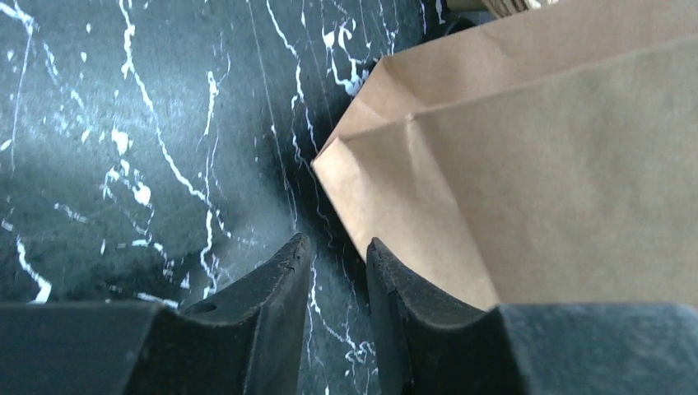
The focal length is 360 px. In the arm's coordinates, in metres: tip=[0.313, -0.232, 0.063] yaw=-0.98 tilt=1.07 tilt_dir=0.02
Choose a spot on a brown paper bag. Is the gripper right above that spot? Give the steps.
Brown paper bag: at (522, 188)
Going straight down, the gripper lands at: (271, 232)
Offset right in the picture ≈ 0.048 m
Offset up in the picture ≈ 0.023 m
Picture right, in the arm's axes = (cos(yaw), sin(yaw)) = (cos(-0.98), sin(-0.98)) = (0.557, -0.830)
Picture up, in the arm's axes = (-sin(yaw), cos(yaw)) = (0.830, 0.557)
Move = offset right · picture right + offset up · picture up = 0.048 · (0.557, -0.830) + 0.023 · (0.830, 0.557) = (0.046, -0.027) m
Target = tip + move = (0.313, -0.232) + (0.046, -0.027) = (0.359, -0.259) m
Distance to move = √(0.046² + (-0.027)²) = 0.053 m
Lined up (within 0.02 m)? 0.053 ≥ 0.02, so no
